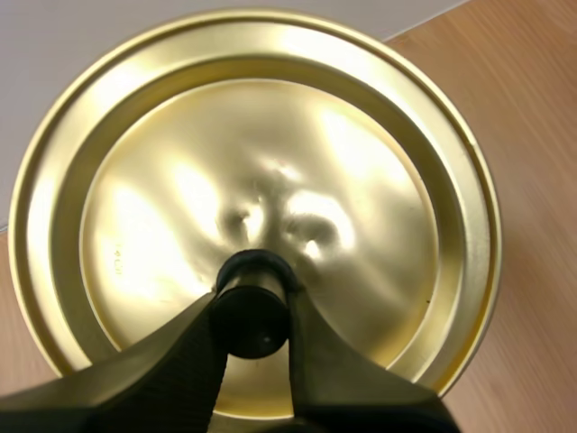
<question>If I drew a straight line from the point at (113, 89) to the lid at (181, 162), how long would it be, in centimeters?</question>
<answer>approx. 3.8 centimeters</answer>
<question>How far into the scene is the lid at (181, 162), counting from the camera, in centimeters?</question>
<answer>approx. 14.9 centimeters</answer>
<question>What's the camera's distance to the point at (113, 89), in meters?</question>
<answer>approx. 0.137 meters</answer>
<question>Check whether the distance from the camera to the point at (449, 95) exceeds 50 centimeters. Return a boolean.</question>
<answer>false</answer>
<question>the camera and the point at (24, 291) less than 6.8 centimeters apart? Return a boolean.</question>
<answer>false</answer>
